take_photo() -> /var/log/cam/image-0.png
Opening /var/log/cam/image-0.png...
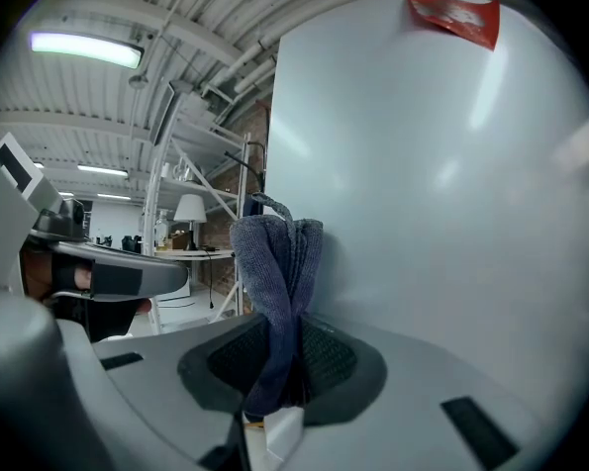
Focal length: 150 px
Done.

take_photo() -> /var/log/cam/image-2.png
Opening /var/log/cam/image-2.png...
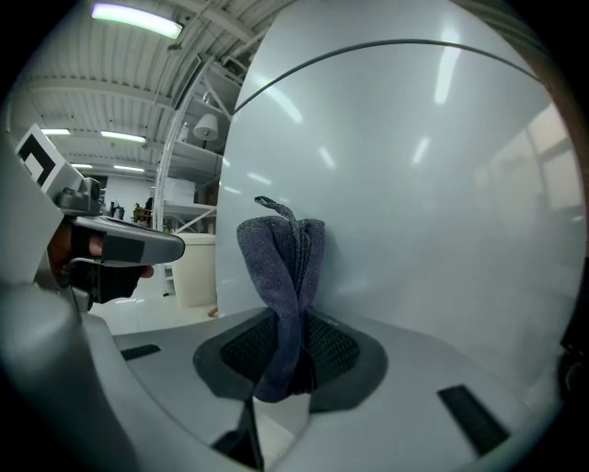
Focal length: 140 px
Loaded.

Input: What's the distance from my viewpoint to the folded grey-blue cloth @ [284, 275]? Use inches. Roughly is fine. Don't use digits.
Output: Four inches
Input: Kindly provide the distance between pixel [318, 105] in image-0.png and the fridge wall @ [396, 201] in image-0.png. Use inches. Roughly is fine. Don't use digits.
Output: Five inches
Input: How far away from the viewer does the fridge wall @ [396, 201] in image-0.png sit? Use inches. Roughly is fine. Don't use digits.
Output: Three inches
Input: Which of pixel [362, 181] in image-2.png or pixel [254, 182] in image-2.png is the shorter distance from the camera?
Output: Pixel [362, 181] in image-2.png
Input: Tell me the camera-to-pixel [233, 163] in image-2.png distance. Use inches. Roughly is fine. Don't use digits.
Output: Eight inches
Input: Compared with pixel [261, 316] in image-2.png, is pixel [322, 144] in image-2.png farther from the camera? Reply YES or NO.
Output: YES
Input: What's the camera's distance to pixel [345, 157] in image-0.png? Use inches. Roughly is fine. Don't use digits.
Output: Four inches
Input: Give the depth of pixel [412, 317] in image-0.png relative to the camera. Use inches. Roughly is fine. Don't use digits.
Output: Three inches
